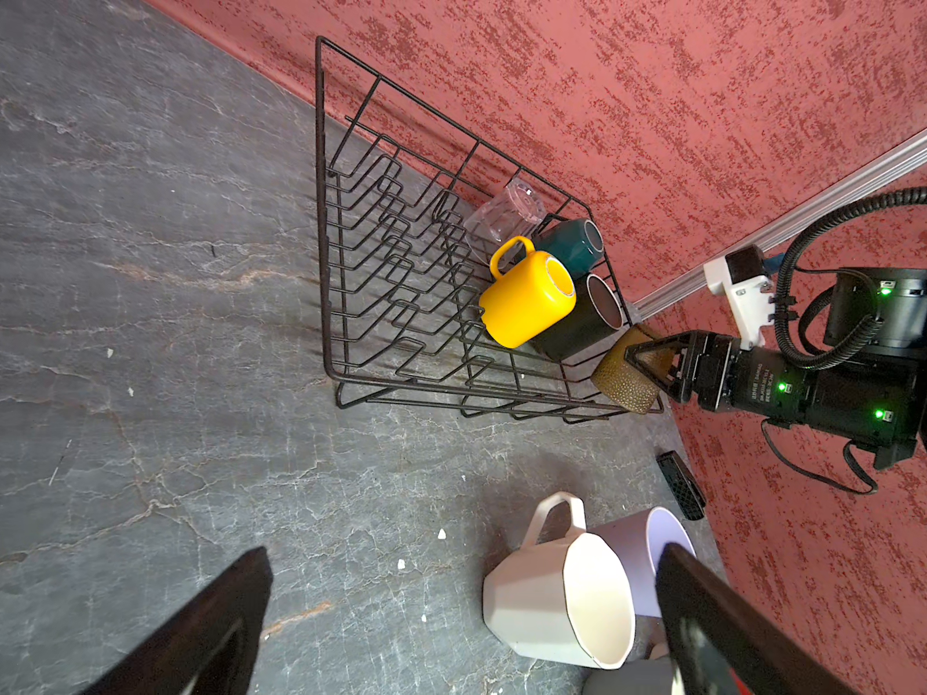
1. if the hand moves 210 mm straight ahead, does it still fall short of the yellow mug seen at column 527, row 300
yes
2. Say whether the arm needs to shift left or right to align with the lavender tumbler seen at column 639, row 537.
right
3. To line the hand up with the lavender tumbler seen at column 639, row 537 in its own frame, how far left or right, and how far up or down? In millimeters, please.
163 mm right; 218 mm down
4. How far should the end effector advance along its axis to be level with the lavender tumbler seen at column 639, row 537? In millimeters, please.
approximately 182 mm
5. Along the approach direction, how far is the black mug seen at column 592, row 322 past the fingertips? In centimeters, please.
approximately 39.7 cm
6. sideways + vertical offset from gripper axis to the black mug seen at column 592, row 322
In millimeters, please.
172 mm right; 112 mm down
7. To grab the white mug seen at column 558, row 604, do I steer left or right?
right
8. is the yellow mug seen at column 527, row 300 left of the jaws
no
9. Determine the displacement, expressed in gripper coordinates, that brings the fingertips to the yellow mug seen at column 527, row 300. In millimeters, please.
78 mm right; 69 mm down; 358 mm forward
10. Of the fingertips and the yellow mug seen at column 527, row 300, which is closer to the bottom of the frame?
the fingertips
